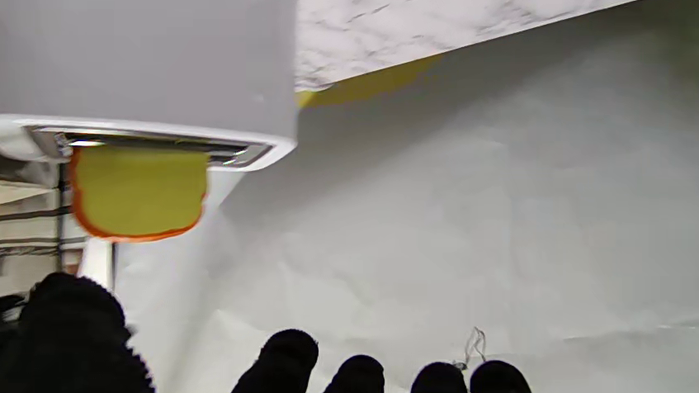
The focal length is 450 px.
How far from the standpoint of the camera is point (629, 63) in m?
0.620

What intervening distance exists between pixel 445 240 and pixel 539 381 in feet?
0.745

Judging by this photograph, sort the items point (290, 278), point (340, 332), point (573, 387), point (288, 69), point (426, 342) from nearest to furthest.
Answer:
1. point (288, 69)
2. point (573, 387)
3. point (426, 342)
4. point (340, 332)
5. point (290, 278)

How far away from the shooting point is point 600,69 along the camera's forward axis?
0.635 m

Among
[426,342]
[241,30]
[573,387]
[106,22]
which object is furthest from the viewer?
[426,342]

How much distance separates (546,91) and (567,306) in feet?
0.985

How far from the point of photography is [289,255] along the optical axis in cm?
87.4

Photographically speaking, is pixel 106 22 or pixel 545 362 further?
pixel 545 362

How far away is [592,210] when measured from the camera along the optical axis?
621 millimetres

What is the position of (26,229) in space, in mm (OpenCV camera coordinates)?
(-1277, 129, 1685)

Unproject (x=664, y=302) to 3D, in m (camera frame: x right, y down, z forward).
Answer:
(0.377, 0.127, 0.570)

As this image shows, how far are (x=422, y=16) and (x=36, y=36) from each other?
368 millimetres

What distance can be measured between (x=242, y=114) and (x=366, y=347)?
560 mm

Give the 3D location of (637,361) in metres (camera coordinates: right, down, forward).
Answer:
(0.349, 0.200, 0.575)

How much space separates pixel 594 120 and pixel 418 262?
320mm

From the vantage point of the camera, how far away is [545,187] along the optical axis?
2.141ft

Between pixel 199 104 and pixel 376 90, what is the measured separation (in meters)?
0.583

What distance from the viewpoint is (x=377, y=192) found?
795 millimetres

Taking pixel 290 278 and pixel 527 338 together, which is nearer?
pixel 527 338

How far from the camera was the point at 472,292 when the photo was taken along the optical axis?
2.259 ft

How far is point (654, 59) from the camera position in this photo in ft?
1.993

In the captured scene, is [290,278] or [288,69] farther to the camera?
[290,278]

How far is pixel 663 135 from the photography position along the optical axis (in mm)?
592
